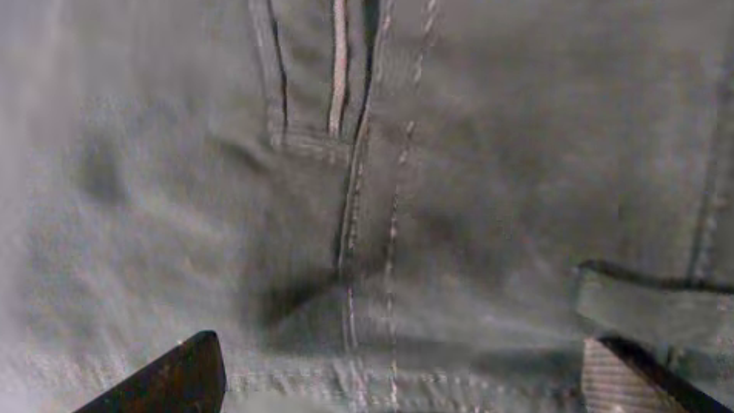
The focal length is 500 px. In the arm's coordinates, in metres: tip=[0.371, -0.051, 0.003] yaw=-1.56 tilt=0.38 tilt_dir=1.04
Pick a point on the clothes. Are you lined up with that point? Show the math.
Clothes: at (466, 130)
Spot straight below the gripper: (434, 325)
Error right in the picture ~ 0.004 m
Error up in the picture ~ 0.041 m
Picture right, in the arm's axes = (cos(yaw), sin(yaw)) = (cos(-1.56), sin(-1.56)) = (0.011, -1.000)
Picture up, in the arm's axes = (-sin(yaw), cos(yaw)) = (1.000, 0.011)
Move = error right * picture right + error up * picture up = 0.004 * (0.011, -1.000) + 0.041 * (1.000, 0.011) = (0.041, -0.004) m
Target = tip + move = (0.371, -0.051) + (0.041, -0.004) = (0.412, -0.055) m
Length of the move = sqrt(0.041**2 + (-0.004)**2) = 0.041 m
Lined up (within 0.02 m)? 0.041 >= 0.02, so no
